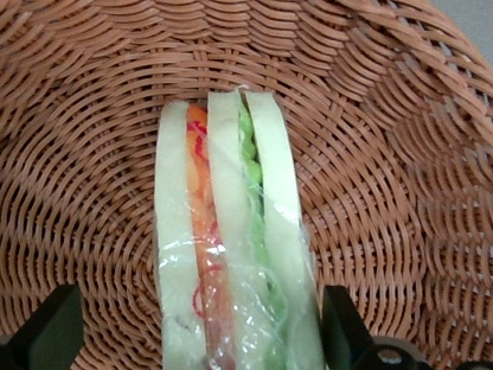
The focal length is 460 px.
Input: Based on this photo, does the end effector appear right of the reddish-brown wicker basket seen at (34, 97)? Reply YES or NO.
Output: YES
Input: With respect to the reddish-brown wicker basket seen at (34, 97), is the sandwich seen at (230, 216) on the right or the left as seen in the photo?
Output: right
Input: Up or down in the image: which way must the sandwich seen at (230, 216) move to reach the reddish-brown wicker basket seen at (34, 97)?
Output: up
